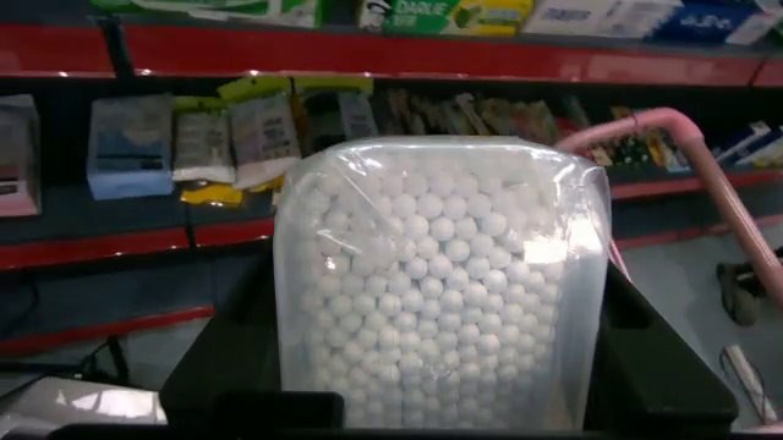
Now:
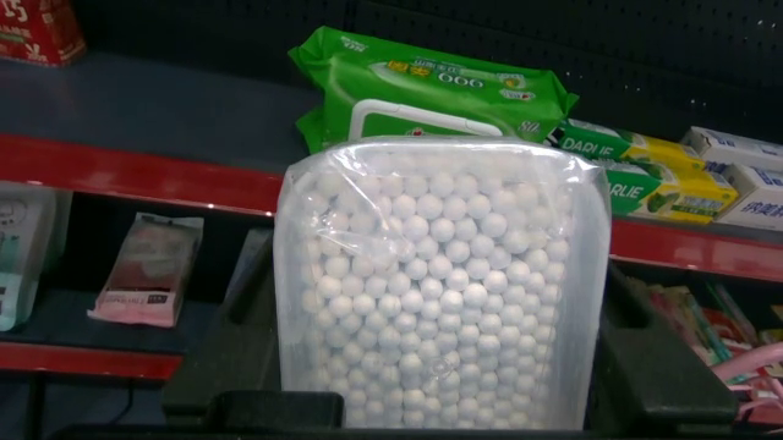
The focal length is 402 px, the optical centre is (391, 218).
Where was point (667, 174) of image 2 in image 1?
out of view
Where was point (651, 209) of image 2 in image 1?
[460, 25]
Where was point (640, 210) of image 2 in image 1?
[450, 27]
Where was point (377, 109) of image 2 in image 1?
out of view
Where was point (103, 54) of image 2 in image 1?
out of view
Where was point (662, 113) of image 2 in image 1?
out of view
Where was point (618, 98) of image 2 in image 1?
out of view
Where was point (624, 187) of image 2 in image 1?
[428, 5]
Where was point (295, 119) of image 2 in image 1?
out of view
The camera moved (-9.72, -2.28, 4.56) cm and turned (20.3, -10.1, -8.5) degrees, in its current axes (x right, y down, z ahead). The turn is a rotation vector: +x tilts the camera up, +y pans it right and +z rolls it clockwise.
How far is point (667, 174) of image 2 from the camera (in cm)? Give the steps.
Same point in image 1: out of view, so can't triangulate
Depth by eye ≈ 39.9 cm
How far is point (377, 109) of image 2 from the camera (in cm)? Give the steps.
Same point in image 1: out of view, so can't triangulate
Depth by eye ≈ 29.6 cm
